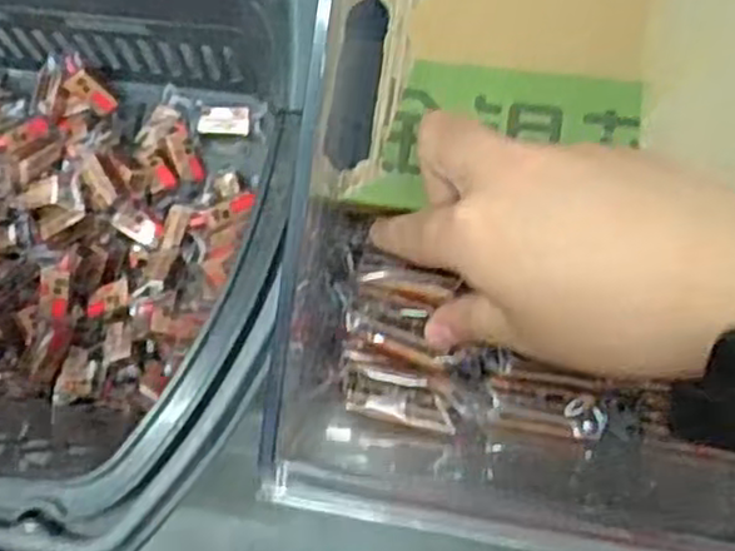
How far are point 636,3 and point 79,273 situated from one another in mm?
454

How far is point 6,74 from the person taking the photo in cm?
69.1

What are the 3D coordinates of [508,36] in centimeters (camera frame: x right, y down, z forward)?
(4.9, -8.5, 32.2)

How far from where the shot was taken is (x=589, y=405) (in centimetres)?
32.3

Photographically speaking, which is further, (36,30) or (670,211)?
(36,30)

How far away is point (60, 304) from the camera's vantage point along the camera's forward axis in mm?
618

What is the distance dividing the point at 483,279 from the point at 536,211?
0.082ft

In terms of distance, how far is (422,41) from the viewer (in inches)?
12.75

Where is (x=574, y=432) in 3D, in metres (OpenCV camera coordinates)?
(0.073, 0.057, 0.327)

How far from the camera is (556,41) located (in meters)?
0.322

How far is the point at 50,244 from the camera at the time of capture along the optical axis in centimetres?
62.4

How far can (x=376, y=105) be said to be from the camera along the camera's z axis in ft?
1.063

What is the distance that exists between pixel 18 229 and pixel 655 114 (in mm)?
452

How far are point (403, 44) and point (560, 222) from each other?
12.0 cm

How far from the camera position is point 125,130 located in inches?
27.17

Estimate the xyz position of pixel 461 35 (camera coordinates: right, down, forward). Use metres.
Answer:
(0.033, -0.086, 0.323)

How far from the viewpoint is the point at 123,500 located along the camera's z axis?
1.059 feet

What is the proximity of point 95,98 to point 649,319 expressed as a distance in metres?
0.548

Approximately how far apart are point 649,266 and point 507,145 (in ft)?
0.212

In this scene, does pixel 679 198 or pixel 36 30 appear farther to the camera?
pixel 36 30
